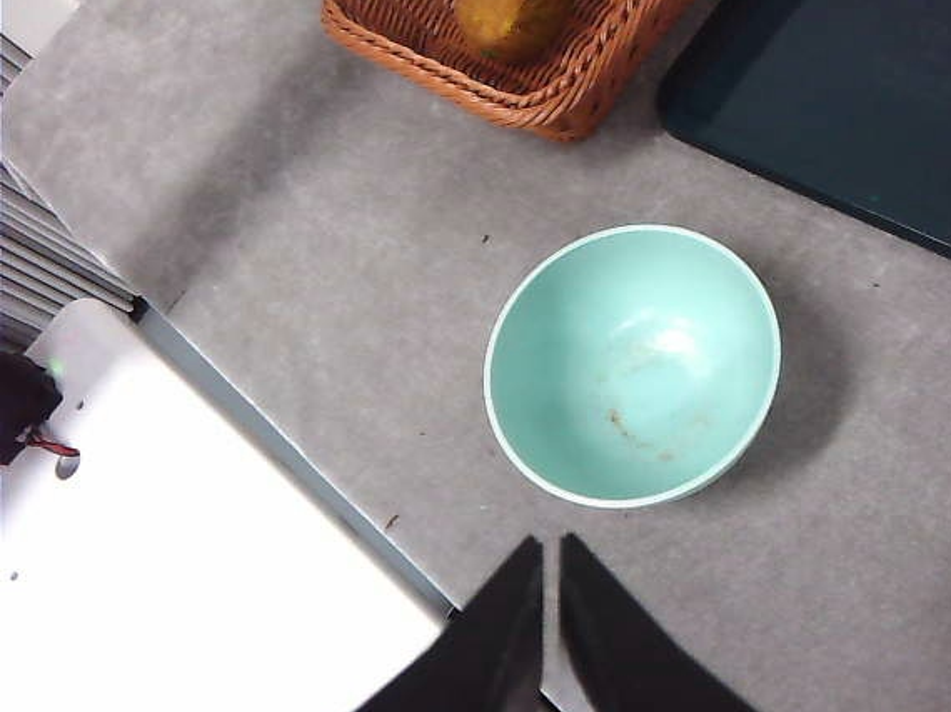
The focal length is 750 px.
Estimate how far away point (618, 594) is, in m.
0.099
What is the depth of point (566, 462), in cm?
32.1
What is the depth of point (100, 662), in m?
0.399
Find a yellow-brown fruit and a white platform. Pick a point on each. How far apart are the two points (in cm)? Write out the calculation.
Yellow-brown fruit: pixel (516, 10), depth: about 39.9 cm
White platform: pixel (166, 567), depth: about 40.5 cm
Difference across the image: about 35.1 cm
Depth difference = 40.5 - 39.9 = 0.6 cm
Total distance = sqrt(difference across the image^2 + depth difference^2) = sqrt(35.1^2 + 0.6^2) = 35.1 cm
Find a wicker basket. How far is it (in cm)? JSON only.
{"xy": [499, 70], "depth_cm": 43.9}
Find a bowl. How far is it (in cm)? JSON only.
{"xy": [633, 364], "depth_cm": 35.3}
